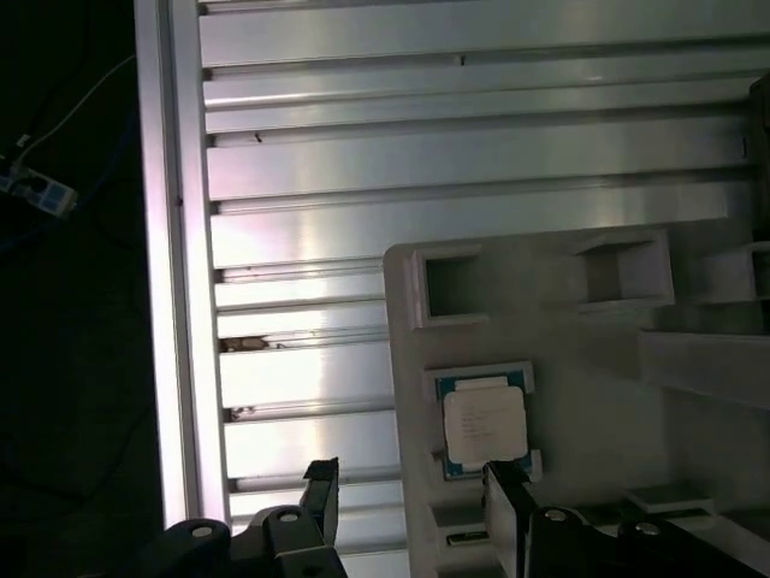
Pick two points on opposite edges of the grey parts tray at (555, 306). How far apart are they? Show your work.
True size ~ 15.4 cm
Opposite edges: (567, 232), (589, 504)
Apparent size = sqrt((589 - 567)**2 + (504 - 232)**2) = 273 px
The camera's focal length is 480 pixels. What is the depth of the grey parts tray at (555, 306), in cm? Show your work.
Depth = focal length * true size / apparent size = 480 * 15.4 / 273 = 27.1 cm
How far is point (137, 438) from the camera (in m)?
1.07
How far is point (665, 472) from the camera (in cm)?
26.8
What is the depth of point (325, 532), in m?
0.12
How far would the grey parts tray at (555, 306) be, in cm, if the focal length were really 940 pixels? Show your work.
Depth = focal length * true size / apparent size = 940 * 15.4 / 273 = 53.0 cm
